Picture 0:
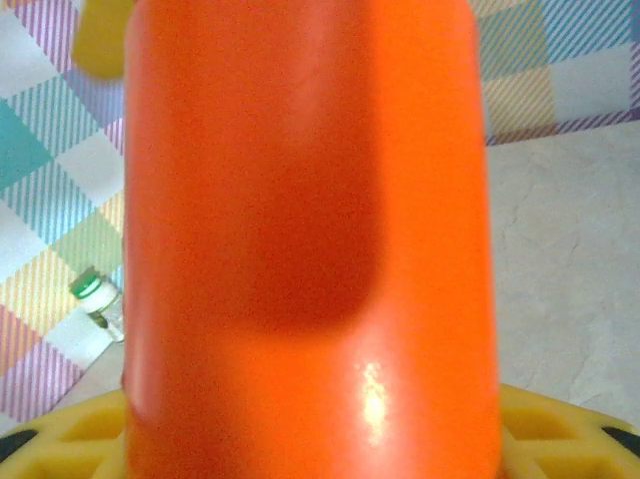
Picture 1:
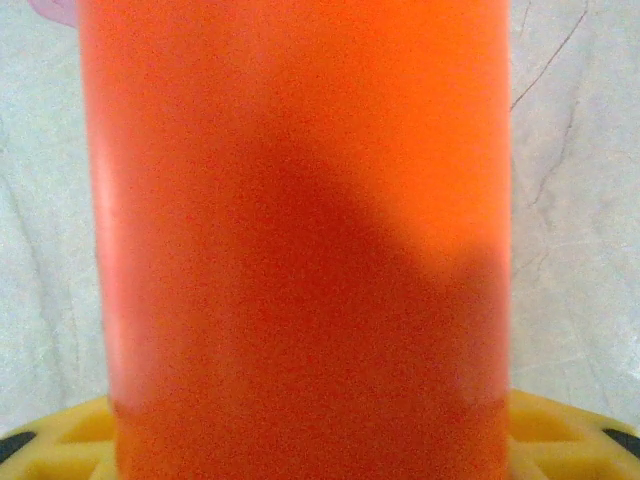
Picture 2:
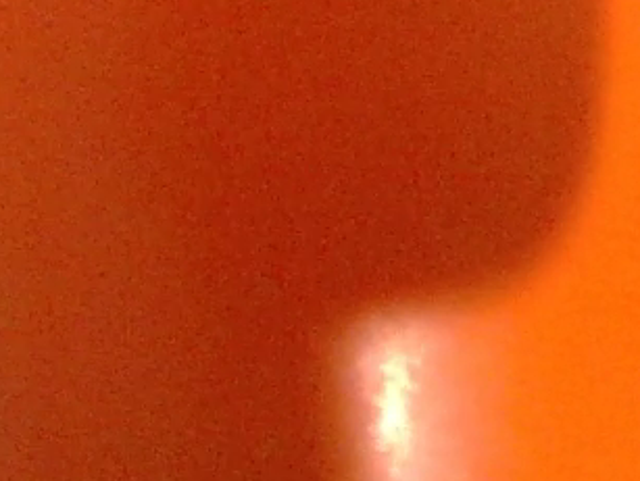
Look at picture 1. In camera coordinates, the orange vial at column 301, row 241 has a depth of 4.7 centimetres.
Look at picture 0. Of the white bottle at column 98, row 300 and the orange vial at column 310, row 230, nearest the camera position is the orange vial.
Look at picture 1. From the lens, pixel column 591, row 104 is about 9.2 centimetres away.
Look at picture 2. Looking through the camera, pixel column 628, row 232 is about 5.1 centimetres away.
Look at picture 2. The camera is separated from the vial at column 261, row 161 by 4.6 centimetres.
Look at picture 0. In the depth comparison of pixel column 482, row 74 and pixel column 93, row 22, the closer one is pixel column 93, row 22.
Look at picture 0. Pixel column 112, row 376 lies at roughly 52.3 centimetres from the camera.
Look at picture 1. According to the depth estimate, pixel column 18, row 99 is 15.0 centimetres from the camera.
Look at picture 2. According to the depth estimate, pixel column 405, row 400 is 4.9 centimetres from the camera.
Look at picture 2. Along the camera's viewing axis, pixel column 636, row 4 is 4.9 centimetres out.
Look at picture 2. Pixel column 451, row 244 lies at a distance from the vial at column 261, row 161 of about 1.2 centimetres.
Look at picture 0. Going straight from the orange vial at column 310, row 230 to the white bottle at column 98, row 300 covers 57.7 centimetres.
